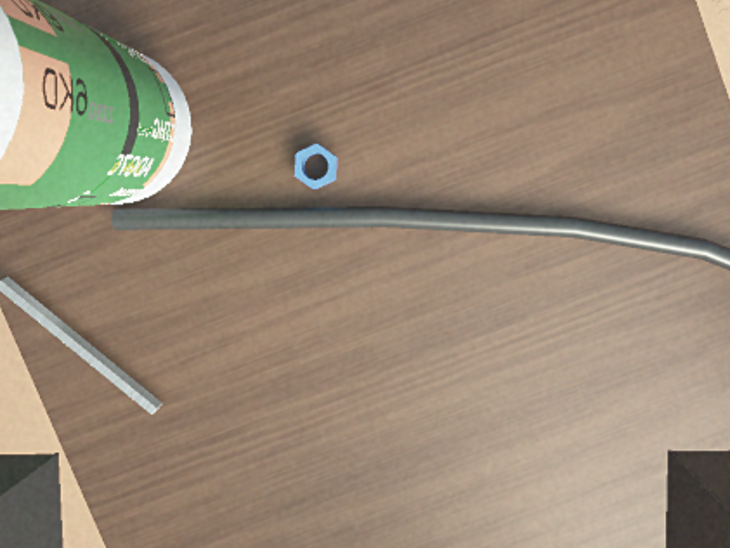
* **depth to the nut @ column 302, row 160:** 8 in
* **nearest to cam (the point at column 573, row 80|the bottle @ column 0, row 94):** The bottle @ column 0, row 94
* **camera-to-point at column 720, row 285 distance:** 9 in
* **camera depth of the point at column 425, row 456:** 9 in
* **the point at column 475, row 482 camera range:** 9 in
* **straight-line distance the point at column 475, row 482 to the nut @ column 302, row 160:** 5 in
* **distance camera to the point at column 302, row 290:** 9 in
